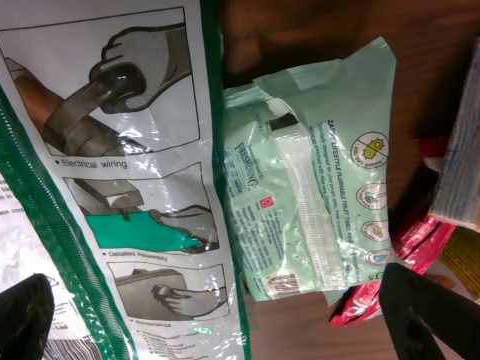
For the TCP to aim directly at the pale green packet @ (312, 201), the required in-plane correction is 41 mm right and 9 mm up.
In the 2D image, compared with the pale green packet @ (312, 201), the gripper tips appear lower.
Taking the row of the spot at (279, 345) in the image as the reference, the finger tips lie above it.
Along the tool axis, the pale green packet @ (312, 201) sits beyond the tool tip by 42 mm.
